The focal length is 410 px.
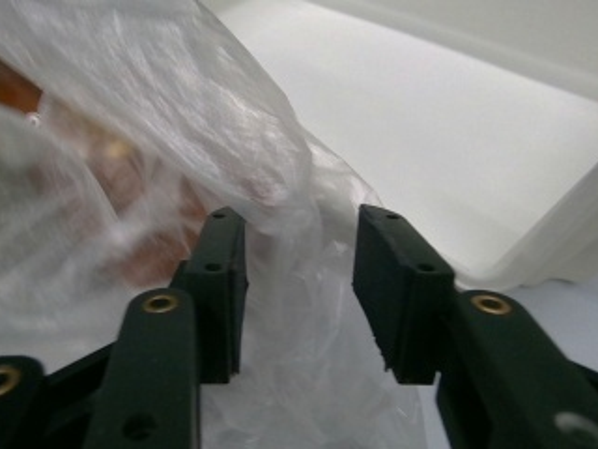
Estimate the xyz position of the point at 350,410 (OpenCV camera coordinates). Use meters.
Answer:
(0.015, 0.055, 0.122)

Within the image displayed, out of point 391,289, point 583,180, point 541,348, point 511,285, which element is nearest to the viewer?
point 541,348

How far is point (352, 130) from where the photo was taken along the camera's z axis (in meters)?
0.228

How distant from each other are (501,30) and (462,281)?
213mm

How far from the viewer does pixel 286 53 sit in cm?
27.5

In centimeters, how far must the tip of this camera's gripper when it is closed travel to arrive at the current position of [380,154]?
12.0

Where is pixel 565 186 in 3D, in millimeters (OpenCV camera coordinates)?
(128, -19, 207)

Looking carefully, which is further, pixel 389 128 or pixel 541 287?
pixel 389 128

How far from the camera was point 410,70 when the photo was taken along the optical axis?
265mm

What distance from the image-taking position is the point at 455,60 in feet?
0.898

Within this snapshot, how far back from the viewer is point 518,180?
8.19 inches

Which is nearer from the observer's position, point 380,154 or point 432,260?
point 432,260

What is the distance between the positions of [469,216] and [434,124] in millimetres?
66

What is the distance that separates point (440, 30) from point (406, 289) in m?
0.273

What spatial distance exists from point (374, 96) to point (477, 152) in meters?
0.068

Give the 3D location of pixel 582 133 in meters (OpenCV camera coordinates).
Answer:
(0.153, -0.049, 0.232)

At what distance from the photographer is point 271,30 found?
293 mm

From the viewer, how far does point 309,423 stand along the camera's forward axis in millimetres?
118

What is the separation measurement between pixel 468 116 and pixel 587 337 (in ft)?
0.426

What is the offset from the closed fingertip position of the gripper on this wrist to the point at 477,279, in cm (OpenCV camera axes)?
(6.0, 1.2, 3.0)

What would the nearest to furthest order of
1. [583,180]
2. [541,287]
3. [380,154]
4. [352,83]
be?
[583,180]
[541,287]
[380,154]
[352,83]

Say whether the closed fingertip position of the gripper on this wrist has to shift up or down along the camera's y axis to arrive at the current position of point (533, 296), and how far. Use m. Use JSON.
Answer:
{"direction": "down", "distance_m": 0.022}

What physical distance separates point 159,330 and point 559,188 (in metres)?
0.209

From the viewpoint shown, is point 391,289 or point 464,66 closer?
point 391,289

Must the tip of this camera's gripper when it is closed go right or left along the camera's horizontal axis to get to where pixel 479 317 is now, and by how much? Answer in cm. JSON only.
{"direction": "right", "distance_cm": 3.0}

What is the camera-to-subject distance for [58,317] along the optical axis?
15.0 cm

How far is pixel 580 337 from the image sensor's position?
0.523 feet
